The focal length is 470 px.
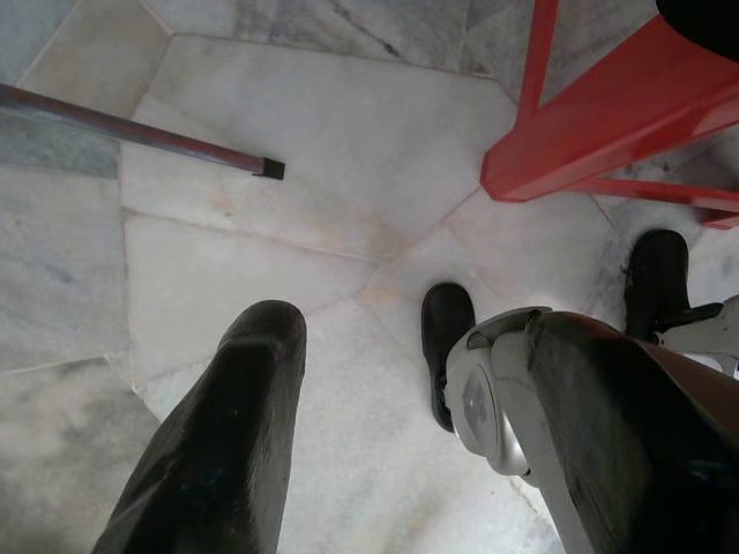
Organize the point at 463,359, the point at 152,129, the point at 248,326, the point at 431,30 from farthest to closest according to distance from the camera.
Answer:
the point at 431,30, the point at 152,129, the point at 463,359, the point at 248,326

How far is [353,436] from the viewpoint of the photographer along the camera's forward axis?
2.113 ft

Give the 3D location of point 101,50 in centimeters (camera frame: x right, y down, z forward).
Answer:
(-35.9, -30.0, 60.9)

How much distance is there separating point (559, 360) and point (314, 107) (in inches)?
23.20

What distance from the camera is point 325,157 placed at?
61.8 centimetres

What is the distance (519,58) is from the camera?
603mm

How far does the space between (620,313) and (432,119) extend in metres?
0.363

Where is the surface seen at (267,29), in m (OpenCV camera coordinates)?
(-0.140, -0.325, 0.606)

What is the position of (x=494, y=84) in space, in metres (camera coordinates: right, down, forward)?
(0.157, -0.252, 0.607)

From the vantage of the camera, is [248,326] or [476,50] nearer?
[248,326]

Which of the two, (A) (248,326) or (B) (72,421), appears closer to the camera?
(A) (248,326)

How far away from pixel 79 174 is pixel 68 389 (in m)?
0.296

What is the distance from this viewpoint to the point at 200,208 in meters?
0.624

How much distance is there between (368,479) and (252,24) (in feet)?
2.071

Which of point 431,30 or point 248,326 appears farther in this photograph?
point 431,30

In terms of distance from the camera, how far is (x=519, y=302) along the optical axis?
630 mm

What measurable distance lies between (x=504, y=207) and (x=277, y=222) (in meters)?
0.302

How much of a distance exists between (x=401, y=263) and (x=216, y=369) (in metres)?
0.563

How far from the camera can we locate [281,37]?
607mm

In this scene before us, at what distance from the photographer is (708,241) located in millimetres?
619

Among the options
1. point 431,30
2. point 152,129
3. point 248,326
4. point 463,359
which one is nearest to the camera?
point 248,326

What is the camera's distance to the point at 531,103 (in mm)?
480

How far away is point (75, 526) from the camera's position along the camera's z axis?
66.2 centimetres
